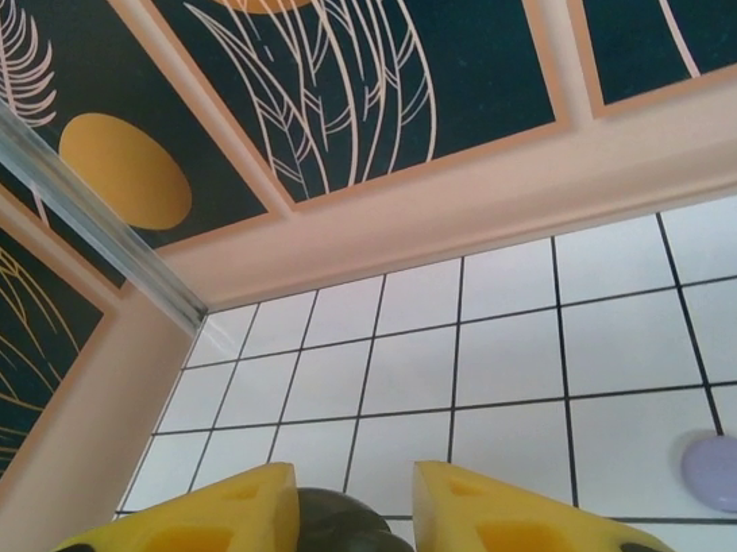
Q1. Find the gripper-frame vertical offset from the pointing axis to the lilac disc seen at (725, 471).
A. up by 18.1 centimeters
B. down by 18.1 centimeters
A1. B

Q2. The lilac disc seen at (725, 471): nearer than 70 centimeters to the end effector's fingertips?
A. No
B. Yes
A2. B

